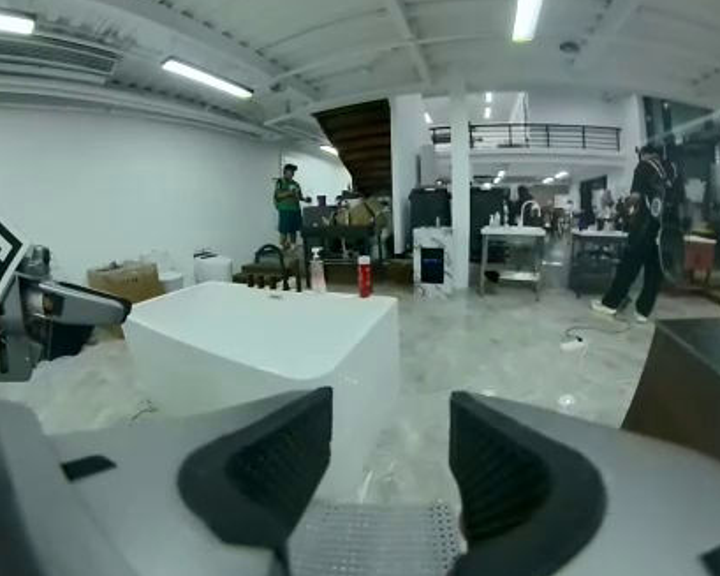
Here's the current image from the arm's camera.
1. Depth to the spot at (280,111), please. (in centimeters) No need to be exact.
369 centimeters
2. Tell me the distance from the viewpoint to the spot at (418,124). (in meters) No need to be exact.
4.20 meters
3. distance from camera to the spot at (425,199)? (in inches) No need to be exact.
130 inches
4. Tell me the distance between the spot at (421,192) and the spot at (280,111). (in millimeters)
2665 millimeters
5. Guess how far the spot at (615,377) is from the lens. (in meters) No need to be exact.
1.18 meters
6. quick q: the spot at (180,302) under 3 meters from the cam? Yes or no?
yes
